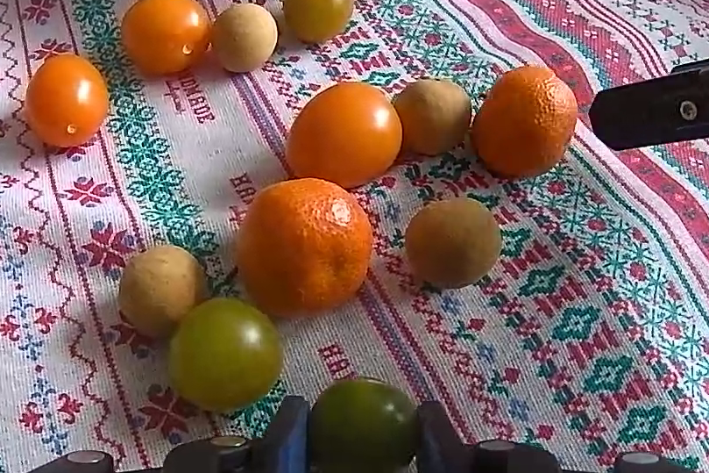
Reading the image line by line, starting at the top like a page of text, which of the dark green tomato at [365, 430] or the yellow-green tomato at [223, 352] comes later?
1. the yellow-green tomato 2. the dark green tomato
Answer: 2
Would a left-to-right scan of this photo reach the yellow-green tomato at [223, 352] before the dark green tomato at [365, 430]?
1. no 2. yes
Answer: 2
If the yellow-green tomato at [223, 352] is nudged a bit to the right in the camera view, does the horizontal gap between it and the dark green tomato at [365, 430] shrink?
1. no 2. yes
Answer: 2
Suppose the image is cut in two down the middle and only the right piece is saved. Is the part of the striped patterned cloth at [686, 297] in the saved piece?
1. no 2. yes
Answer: 2
